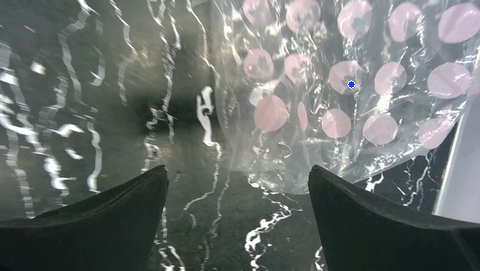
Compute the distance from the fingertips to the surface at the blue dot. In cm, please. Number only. 15.5
